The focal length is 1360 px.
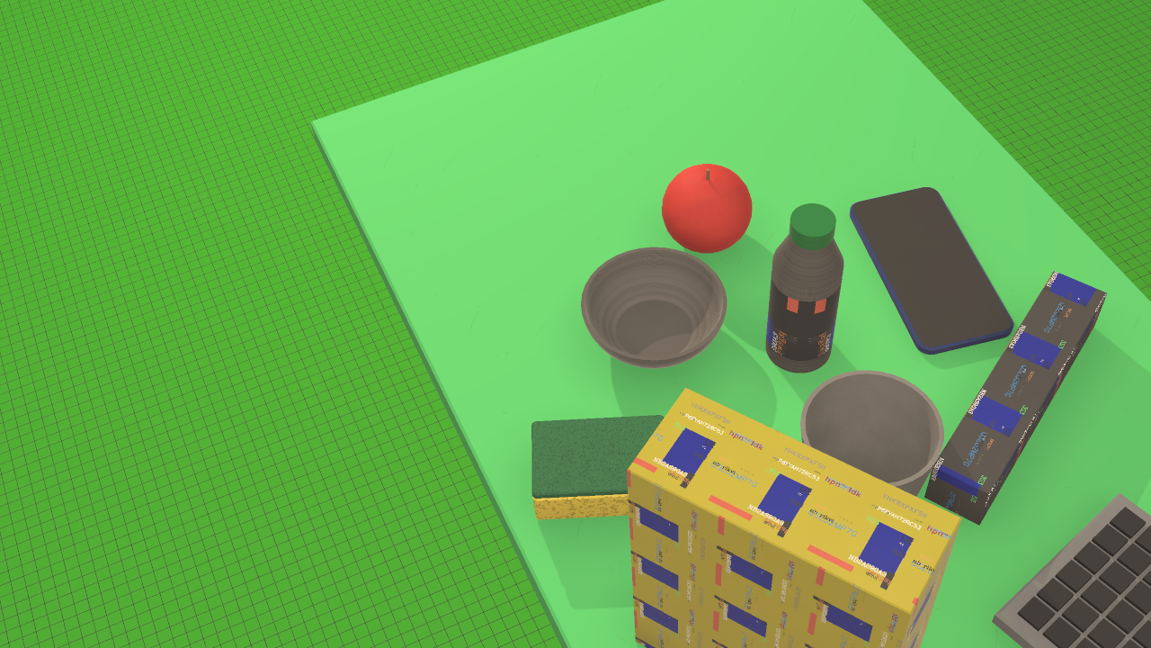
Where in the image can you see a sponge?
(585, 464)

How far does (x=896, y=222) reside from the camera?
42.06 inches

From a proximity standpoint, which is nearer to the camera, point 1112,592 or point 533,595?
point 1112,592

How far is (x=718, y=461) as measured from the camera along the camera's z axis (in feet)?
2.330

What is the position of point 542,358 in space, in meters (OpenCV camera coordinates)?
(-0.024, 0.026, 1.016)

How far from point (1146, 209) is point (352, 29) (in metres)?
1.390

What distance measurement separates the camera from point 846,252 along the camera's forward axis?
1063 millimetres

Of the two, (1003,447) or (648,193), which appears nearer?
(1003,447)

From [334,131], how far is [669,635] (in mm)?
566

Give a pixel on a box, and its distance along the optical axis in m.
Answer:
[1014,398], 0.922 m

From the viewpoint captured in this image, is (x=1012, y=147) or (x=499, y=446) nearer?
(x=499, y=446)

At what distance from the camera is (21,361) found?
2.043 meters

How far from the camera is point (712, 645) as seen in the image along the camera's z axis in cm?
80.7

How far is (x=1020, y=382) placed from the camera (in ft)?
3.048

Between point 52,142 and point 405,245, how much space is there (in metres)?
1.478

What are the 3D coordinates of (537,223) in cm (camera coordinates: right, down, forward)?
(-3.1, -8.1, 110.1)

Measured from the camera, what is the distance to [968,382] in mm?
980

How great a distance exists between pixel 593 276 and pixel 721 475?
33.6 centimetres

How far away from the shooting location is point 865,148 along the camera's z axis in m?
1.132
